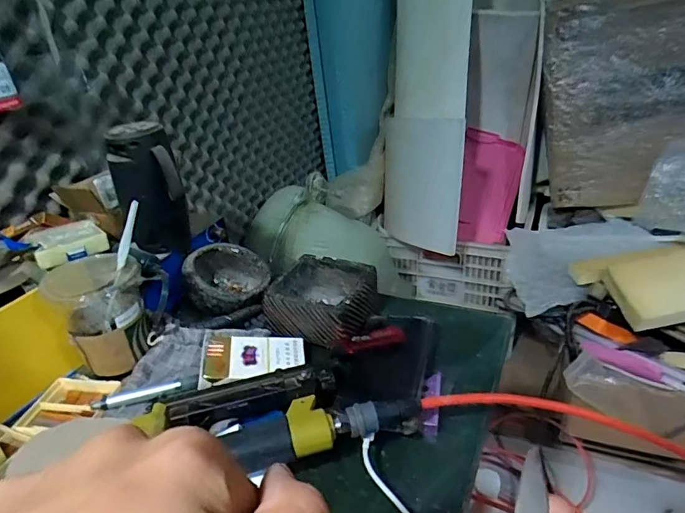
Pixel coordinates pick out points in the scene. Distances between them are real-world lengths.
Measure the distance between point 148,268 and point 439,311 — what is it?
13.55 inches

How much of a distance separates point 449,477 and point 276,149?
867 mm

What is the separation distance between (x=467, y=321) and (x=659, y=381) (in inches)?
25.50

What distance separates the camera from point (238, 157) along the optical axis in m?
0.986

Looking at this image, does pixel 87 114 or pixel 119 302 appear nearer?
pixel 119 302

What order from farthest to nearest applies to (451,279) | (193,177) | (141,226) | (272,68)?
(451,279) → (272,68) → (193,177) → (141,226)

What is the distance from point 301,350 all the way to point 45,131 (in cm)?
44.4

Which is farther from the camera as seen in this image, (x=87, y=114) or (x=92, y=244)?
(x=87, y=114)

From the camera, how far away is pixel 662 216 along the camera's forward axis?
117.0 cm

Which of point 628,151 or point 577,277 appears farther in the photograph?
point 628,151

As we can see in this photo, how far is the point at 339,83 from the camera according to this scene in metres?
1.171

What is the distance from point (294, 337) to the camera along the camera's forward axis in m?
0.531

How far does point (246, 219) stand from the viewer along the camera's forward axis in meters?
1.043

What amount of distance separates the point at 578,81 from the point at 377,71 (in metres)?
0.493

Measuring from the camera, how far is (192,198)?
2.876ft

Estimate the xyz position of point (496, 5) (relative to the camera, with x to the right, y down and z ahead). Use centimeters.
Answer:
(34.6, -56.5, 106.6)

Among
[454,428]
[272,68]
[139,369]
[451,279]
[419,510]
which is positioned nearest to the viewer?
[419,510]

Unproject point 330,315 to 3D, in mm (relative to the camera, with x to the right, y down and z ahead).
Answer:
(-12, 64, 506)

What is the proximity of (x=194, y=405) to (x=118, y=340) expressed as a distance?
0.121 metres

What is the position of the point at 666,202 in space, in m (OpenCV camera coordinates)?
(0.804, -0.135, 1.173)

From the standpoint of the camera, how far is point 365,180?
1288mm

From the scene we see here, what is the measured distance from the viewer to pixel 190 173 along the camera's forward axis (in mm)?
869

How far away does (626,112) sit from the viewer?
45.63 inches
